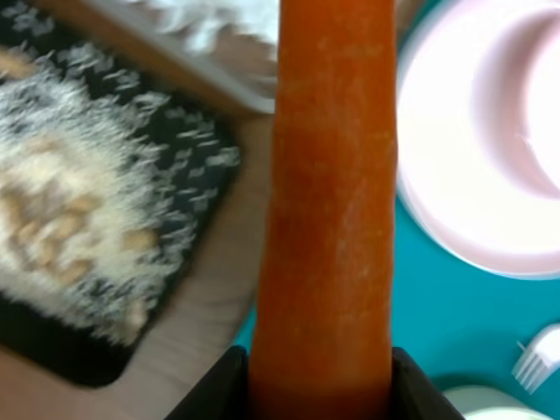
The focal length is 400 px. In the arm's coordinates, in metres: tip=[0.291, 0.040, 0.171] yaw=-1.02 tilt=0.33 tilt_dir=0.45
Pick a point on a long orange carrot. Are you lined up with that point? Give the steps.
Long orange carrot: pixel (321, 348)
Where the gripper would land: (312, 366)
Offset right in the image ≈ 0.000 m
Offset up in the image ≈ 0.014 m
Image right, in the arm's axes = (cos(yaw), sin(yaw)) = (cos(-1.02), sin(-1.02)) = (0.523, -0.852)
Image up, in the arm's axes = (-sin(yaw), cos(yaw)) = (0.852, 0.523)
Move = offset right × image right + offset up × image up = 0.000 × (0.523, -0.852) + 0.014 × (0.852, 0.523) = (0.012, 0.007) m
Goal = tip + move = (0.291, 0.040) + (0.012, 0.007) = (0.303, 0.047) m
Distance to move = √(0.012² + 0.007²) = 0.014 m
Lined up (within 0.02 m)? 0.014 < 0.02, so yes
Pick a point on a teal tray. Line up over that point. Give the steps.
Teal tray: pixel (467, 311)
Where the gripper would land: (312, 366)
Offset right in the image ≈ 0.113 m
Offset up in the image ≈ -0.047 m (measured parallel to the ground, though from here the point appears above the landing spot)
Image right, in the arm's axes = (cos(yaw), sin(yaw)) = (cos(-1.02), sin(-1.02)) = (0.523, -0.852)
Image up, in the arm's axes = (-sin(yaw), cos(yaw)) = (0.852, 0.523)
Move = offset right × image right + offset up × image up = 0.113 × (0.523, -0.852) + (-0.047) × (0.852, 0.523) = (0.019, -0.121) m
Goal = tip + move = (0.291, 0.040) + (0.019, -0.121) = (0.310, -0.081) m
Distance to move = √(0.019² + (-0.121)²) = 0.122 m
Lined up before moving (within 0.02 m)? 0.122 ≥ 0.02, so no
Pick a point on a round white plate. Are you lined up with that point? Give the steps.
Round white plate: pixel (528, 234)
Where the gripper would land: (312, 366)
Offset right in the image ≈ 0.148 m
Offset up in the image ≈ 0.008 m
Image right, in the arm's axes = (cos(yaw), sin(yaw)) = (cos(-1.02), sin(-1.02)) = (0.523, -0.852)
Image up, in the arm's axes = (-sin(yaw), cos(yaw)) = (0.852, 0.523)
Move = offset right × image right + offset up × image up = 0.148 × (0.523, -0.852) + 0.008 × (0.852, 0.523) = (0.084, -0.122) m
Goal = tip + move = (0.291, 0.040) + (0.084, -0.122) = (0.375, -0.082) m
Distance to move = √(0.084² + (-0.122)²) = 0.148 m
Lined up (within 0.02 m)? 0.148 ≥ 0.02, so no
